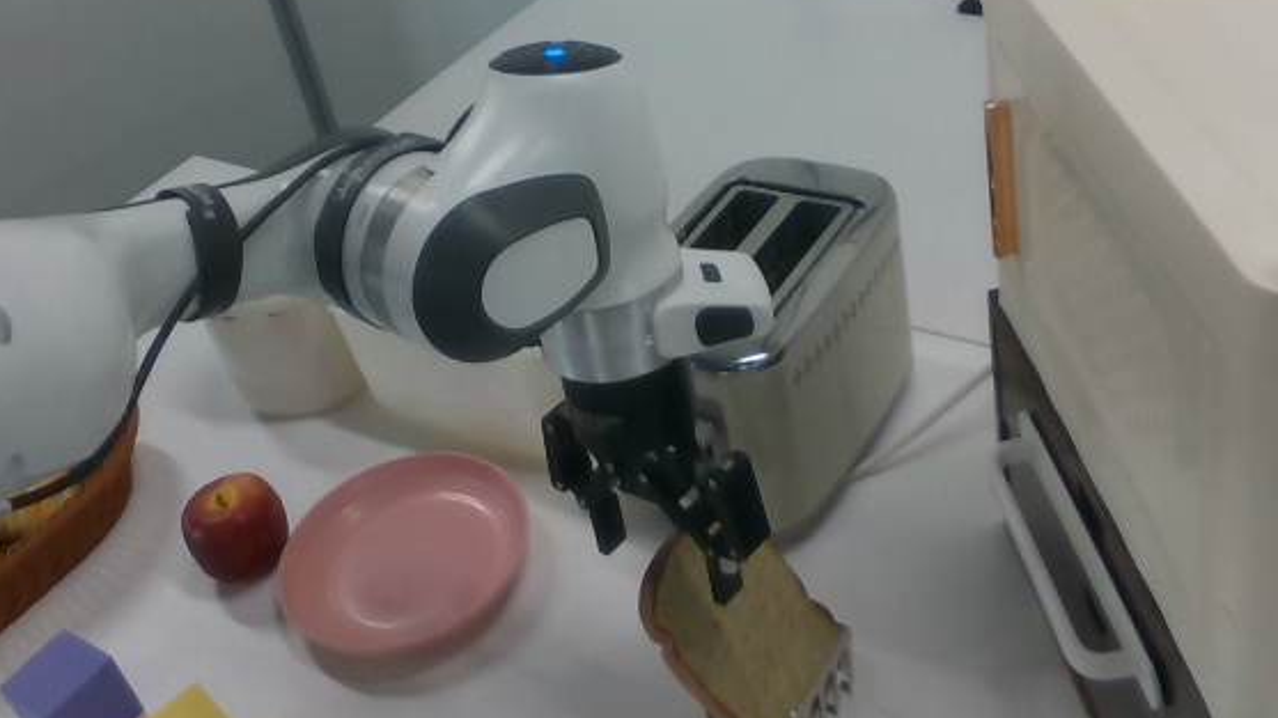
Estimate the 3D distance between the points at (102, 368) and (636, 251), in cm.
29.3
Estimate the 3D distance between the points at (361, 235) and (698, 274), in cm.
19.5
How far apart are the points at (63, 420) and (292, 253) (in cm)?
21.2
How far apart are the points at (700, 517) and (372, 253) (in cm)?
26.8
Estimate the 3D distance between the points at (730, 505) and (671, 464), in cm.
4.1
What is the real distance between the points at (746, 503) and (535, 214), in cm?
23.6
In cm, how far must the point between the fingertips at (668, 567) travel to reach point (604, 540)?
4.5
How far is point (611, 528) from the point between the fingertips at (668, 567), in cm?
4.5
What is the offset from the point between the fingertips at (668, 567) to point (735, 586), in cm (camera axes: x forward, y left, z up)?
-4.6, -3.5, 0.0
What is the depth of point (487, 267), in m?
0.649
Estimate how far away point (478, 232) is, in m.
0.649
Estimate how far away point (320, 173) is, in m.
0.723
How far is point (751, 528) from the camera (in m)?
0.799
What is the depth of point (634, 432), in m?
0.775
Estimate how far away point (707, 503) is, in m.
0.812
